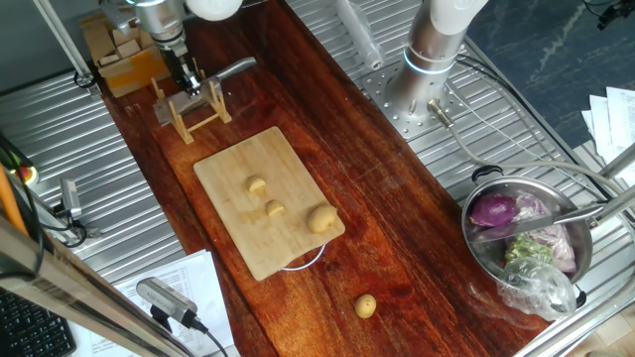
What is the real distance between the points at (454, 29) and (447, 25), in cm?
2.3
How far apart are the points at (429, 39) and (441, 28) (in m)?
0.043
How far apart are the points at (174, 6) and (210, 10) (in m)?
0.152
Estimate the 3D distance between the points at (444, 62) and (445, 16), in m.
0.148
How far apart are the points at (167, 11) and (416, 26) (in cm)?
52.3
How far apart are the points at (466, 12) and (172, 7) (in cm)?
57.9
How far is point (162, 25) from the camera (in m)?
0.887
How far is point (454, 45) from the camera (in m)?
1.010
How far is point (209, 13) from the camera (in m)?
0.771
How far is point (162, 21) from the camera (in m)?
0.879
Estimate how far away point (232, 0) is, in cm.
76.5
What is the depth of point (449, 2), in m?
0.888
